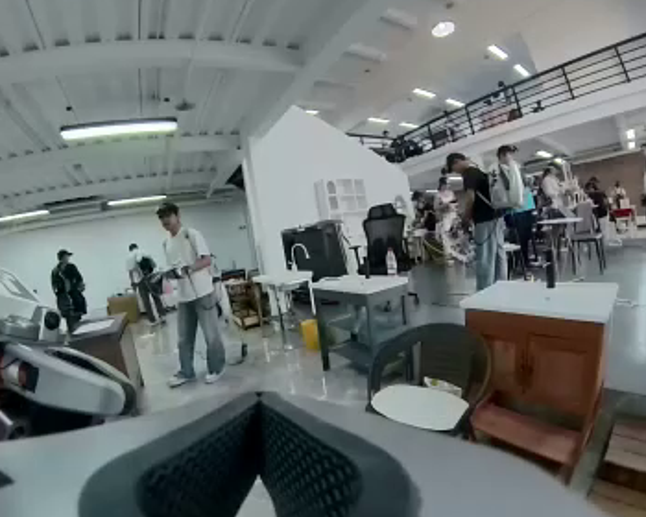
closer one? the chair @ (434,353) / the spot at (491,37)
The chair @ (434,353).
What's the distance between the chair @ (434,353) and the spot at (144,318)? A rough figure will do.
5.5 m.
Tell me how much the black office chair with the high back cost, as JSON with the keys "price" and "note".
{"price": null, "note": "The photo doesn't show what the chair cost, so I can't tell."}
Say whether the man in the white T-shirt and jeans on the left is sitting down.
No, he's standing.
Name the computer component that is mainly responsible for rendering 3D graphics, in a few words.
The graphics processor (GPU).
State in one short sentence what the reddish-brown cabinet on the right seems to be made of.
The reddish-brown cabinet seems to be made of wood.
